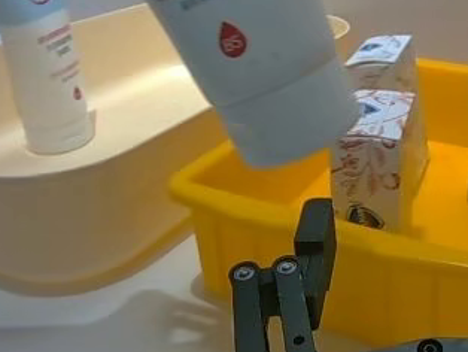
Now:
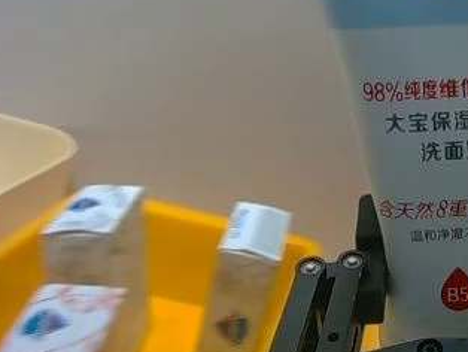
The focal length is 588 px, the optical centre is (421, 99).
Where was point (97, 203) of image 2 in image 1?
[380, 45]
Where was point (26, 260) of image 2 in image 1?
hidden
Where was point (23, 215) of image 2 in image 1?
hidden
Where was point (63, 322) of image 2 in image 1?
[375, 109]
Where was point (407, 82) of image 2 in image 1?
moved
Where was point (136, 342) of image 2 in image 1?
[421, 166]
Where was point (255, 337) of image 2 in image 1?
out of view
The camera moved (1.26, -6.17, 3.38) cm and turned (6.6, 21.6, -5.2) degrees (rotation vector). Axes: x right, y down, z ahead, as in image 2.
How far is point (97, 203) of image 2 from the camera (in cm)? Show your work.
Match in image 1: (380, 45)
Lens distortion: small
Without the rotation = (380, 45) rotated by (-6.6, -21.6, 5.2) degrees = (143, 97)
Disparity in y = 97 - 203 = -106 px
Pixels from centre = 97 - 99 = -2 px
Depth = (focal length · move down - pixels from centre · move ahead) / disparity = (588 · (-6.17) - (-2) · 3.38) / (-106) = (-3627.96 - (-6.76)) / (-106) = -3621.2 / (-106) = 34.2 cm
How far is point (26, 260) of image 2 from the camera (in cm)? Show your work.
Match in image 1: hidden, so can't triangulate
Depth ≈ 35.3 cm
